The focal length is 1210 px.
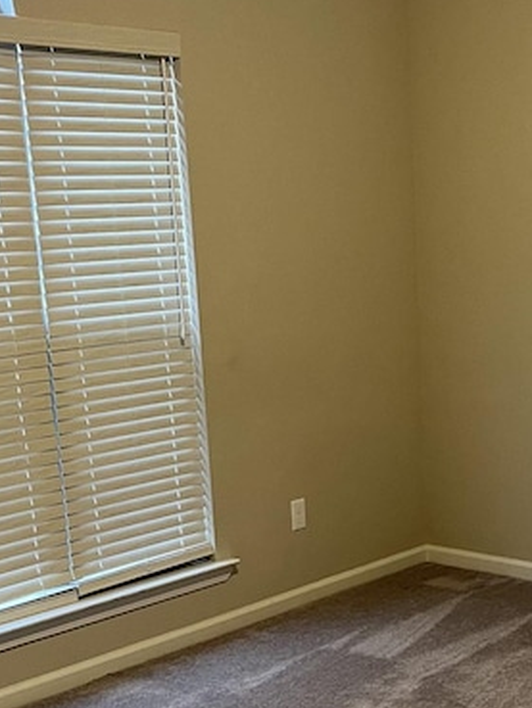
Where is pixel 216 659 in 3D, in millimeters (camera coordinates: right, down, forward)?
(-169, 1018, 4000)

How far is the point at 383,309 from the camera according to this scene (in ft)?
15.9

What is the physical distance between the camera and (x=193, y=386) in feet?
13.7

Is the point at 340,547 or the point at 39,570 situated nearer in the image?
the point at 39,570

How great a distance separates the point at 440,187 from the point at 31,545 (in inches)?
85.8

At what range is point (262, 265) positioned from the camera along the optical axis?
14.4 feet

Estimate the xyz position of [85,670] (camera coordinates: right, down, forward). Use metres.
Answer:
(-0.58, 1.01, 3.86)

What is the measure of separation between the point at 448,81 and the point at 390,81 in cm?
23

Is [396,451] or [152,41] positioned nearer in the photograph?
[152,41]

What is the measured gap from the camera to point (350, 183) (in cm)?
469

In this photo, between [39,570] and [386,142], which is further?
[386,142]

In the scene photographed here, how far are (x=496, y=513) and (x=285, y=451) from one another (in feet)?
3.07

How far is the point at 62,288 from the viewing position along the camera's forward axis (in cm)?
384

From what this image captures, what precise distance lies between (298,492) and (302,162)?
1.20 metres

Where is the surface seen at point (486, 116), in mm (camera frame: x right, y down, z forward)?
(838, -893, 4666)

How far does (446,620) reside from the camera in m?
4.20

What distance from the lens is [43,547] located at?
149 inches

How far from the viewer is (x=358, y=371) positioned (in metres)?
4.74

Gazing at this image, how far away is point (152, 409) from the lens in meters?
4.08

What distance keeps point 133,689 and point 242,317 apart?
1.34 metres

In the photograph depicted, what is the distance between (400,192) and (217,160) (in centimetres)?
97
